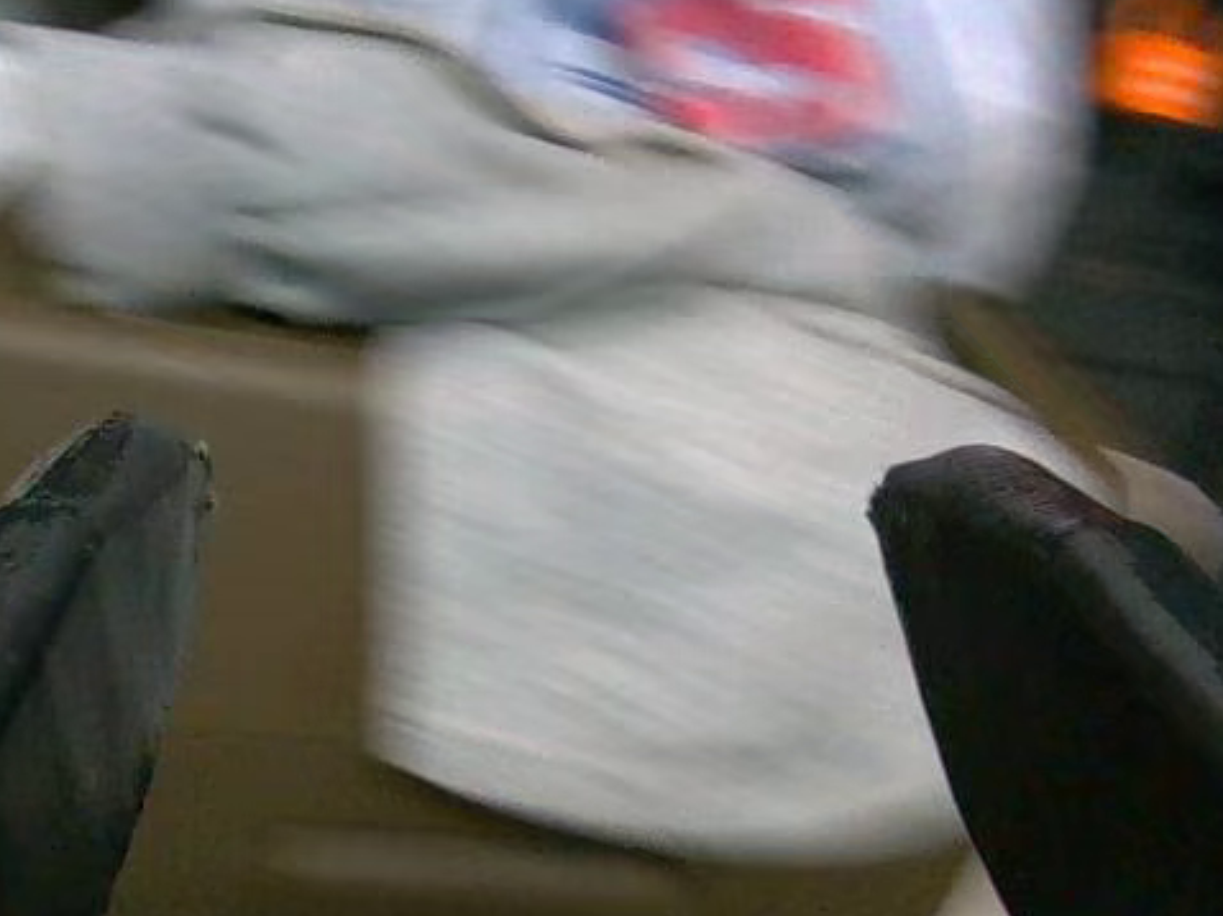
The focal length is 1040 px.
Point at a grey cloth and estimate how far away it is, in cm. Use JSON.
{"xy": [656, 374], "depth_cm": 25.2}
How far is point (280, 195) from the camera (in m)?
0.244
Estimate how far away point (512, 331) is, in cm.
25.7
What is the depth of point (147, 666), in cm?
8.3
